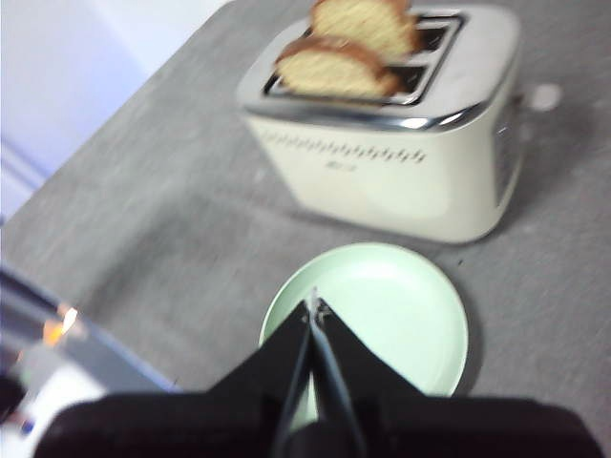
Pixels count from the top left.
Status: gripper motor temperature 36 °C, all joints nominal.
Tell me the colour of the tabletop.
The tabletop is grey.
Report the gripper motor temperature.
The gripper motor temperature is 36 °C.
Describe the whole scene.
A cream toaster with a shiny metal top stands on a grey surface, with two pieces of bread sticking out of its slots. An empty pale green plate lies in front of it, and dark gripper fingers reach in from the bottom edge. The left side shows blurry objects beyond the edge of the surface.
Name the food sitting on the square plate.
The plate is round and empty.
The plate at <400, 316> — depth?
about 424mm
